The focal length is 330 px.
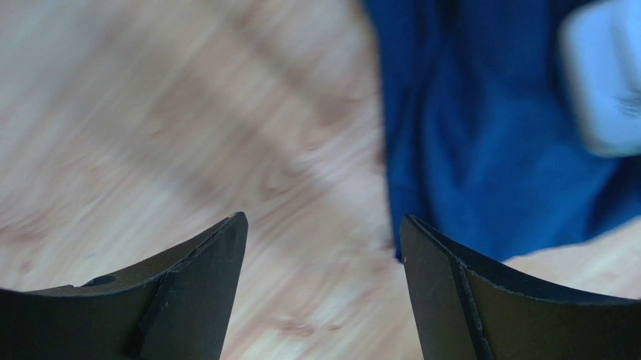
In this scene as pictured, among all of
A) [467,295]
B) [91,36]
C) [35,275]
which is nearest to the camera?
[467,295]

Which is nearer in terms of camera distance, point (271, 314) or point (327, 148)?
point (327, 148)

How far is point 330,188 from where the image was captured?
208 mm

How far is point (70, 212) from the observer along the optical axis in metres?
0.181

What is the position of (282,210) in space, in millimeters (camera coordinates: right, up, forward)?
(-27, -17, 207)

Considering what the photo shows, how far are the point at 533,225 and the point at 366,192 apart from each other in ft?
0.396

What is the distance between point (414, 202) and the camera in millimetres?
222

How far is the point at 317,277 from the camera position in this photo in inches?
9.15

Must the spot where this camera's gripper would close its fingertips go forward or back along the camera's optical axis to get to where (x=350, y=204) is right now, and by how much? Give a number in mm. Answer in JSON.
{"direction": "forward", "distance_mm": 66}

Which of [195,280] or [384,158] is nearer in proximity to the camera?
[195,280]

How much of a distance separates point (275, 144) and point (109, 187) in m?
0.095

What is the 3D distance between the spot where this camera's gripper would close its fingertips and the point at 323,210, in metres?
0.064

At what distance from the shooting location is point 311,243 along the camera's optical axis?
22.1 centimetres

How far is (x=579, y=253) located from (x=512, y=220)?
0.369ft

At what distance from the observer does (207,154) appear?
18.4cm

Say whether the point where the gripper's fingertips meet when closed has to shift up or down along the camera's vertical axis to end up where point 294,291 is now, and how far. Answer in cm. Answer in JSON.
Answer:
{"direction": "down", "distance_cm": 5.9}

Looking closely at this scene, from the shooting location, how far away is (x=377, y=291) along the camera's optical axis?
9.81 inches

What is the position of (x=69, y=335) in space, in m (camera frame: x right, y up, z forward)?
(-0.040, -0.024, 0.050)

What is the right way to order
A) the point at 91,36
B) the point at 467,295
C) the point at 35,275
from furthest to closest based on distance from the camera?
the point at 35,275 > the point at 91,36 > the point at 467,295

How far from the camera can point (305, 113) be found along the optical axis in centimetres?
18.6

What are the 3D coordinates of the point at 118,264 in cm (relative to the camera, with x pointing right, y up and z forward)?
(-12.7, -5.0, 19.8)

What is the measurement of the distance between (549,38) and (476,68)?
4.2 centimetres

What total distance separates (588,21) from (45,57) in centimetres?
27.2

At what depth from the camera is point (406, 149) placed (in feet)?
0.676

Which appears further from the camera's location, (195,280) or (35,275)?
(35,275)

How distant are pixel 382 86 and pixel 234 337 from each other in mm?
203

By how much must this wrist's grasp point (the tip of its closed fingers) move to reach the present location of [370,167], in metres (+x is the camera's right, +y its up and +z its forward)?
(0.030, 0.029, 0.059)
